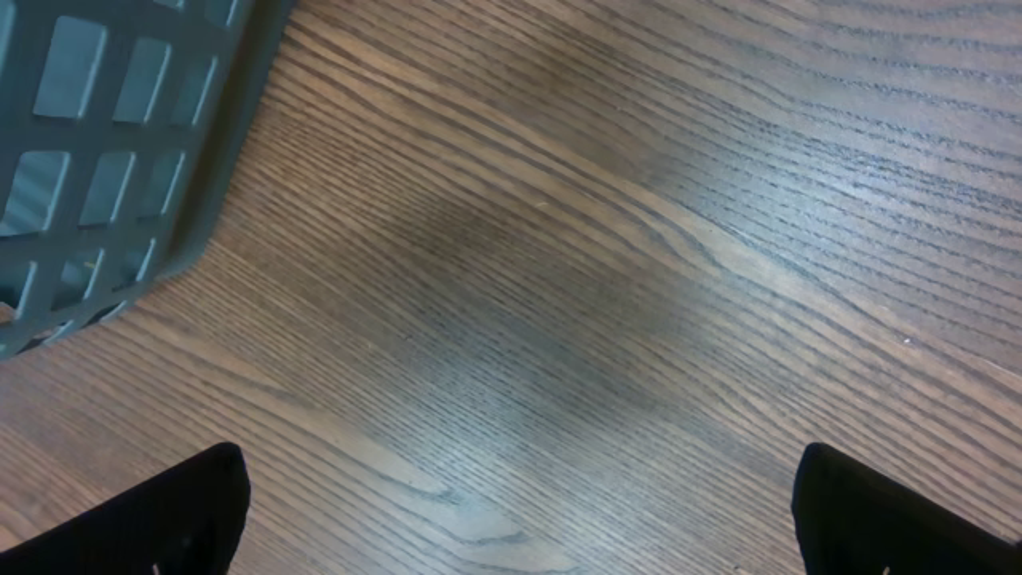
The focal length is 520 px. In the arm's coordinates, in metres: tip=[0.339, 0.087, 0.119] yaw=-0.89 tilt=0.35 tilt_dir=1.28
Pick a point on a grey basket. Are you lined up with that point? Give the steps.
Grey basket: at (112, 176)
Where the gripper would land: (572, 320)
Error right in the picture: about -0.147 m
Error up in the picture: about 0.056 m
Picture right, in the arm's axes = (cos(yaw), sin(yaw)) = (cos(-0.89), sin(-0.89)) = (0.629, -0.777)
Picture up, in the arm's axes = (-sin(yaw), cos(yaw)) = (0.777, 0.629)
Move = error right * picture right + error up * picture up = -0.147 * (0.629, -0.777) + 0.056 * (0.777, 0.629) = (-0.049, 0.149) m
New position = tip + move = (0.339, 0.087) + (-0.049, 0.149) = (0.290, 0.236) m
Distance to move = sqrt((-0.049)^2 + 0.149^2) = 0.157 m
Lined up (within 0.02 m)? 0.157 >= 0.02, so no
